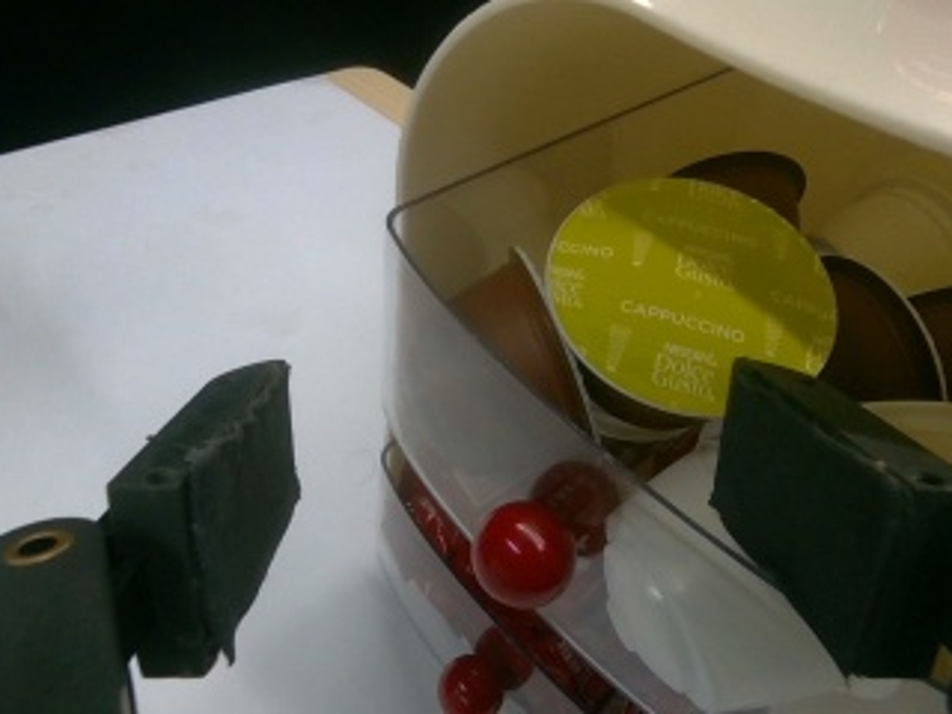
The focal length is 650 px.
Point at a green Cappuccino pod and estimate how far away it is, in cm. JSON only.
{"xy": [697, 296], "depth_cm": 13.2}
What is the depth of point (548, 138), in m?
0.138
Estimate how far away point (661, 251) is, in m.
0.135
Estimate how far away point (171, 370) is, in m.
0.304
